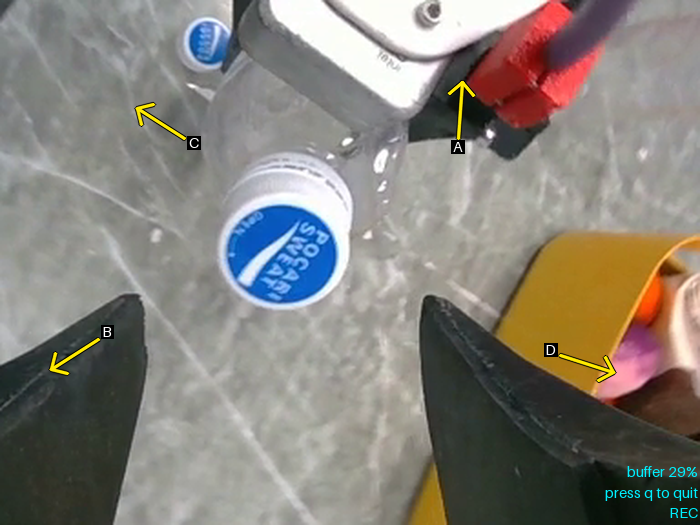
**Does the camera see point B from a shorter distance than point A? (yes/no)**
Yes

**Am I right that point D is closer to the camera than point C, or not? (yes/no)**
No

